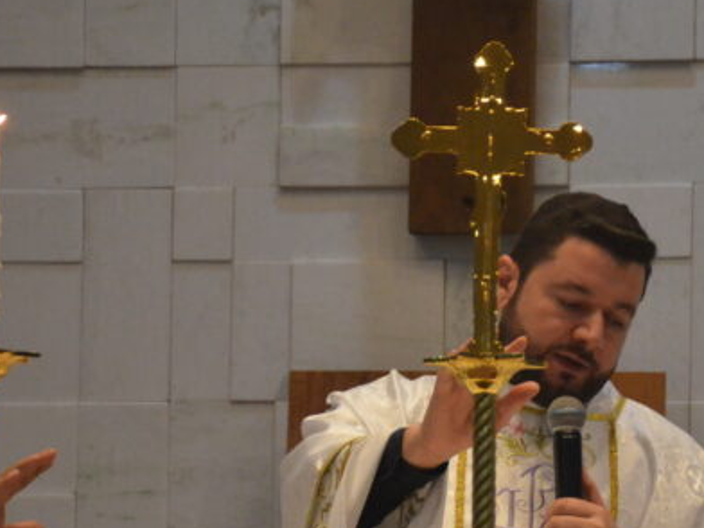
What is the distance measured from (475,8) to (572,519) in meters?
5.21

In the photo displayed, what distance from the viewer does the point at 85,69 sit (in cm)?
1407

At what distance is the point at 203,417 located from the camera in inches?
543

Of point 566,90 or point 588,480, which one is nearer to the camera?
point 588,480

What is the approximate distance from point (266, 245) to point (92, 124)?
0.63 meters

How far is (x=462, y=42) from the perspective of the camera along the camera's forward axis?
13.5 m

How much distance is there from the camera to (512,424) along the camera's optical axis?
34.9ft

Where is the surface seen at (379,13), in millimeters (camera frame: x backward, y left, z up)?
(-13958, -81, 728)

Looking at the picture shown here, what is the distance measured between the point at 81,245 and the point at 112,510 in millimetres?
788

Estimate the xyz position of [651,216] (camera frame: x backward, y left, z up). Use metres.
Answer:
(-13.69, -0.86, 0.14)

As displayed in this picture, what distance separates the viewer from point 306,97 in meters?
14.0

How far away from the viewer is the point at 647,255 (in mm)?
10041

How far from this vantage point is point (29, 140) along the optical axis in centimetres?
1406

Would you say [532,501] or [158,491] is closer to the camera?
[532,501]

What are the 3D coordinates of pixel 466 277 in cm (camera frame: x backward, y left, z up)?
(-1371, -33, -4)

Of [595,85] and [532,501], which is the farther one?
[595,85]

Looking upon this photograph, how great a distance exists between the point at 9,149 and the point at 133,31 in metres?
0.51

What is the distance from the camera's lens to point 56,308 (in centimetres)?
1391

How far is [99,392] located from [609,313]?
13.4 feet

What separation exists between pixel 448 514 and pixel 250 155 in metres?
4.08

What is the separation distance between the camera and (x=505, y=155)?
738 centimetres
